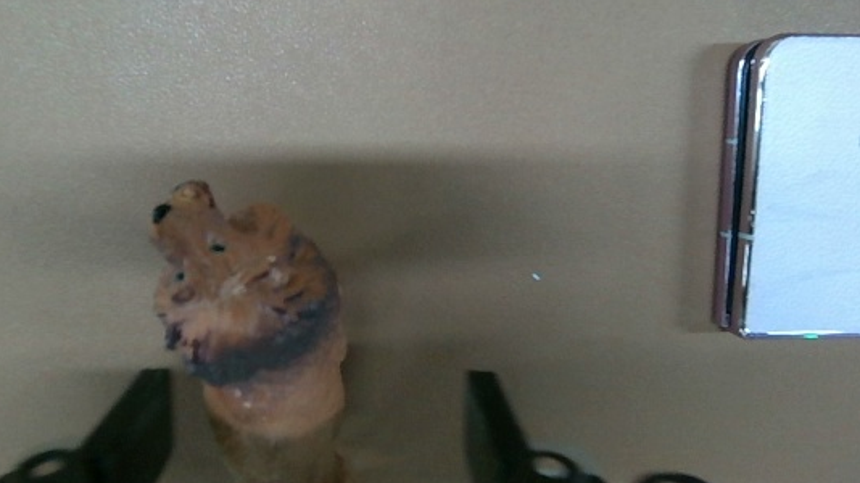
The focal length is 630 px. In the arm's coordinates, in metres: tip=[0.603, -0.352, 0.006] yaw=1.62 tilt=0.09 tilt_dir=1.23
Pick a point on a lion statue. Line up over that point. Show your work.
Lion statue: at (255, 322)
Spot straight below the gripper: (318, 395)
Gap right in the image ~ -0.011 m
Gap up in the image ~ 0.041 m
Image right, in the arm's axes = (cos(yaw), sin(yaw)) = (cos(1.62), sin(1.62)) = (-0.049, 0.999)
Image up, in the arm's axes = (-sin(yaw), cos(yaw)) = (-0.999, -0.049)
Move = gap right * image right + gap up * image up = -0.011 * (-0.049, 0.999) + 0.041 * (-0.999, -0.049) = (-0.040, -0.013) m
Target = tip + move = (0.603, -0.352) + (-0.040, -0.013) = (0.563, -0.365) m
Distance to move = sqrt((-0.040)**2 + (-0.013)**2) = 0.042 m
Already lined up (within 0.02 m)? 0.042 >= 0.02, so no
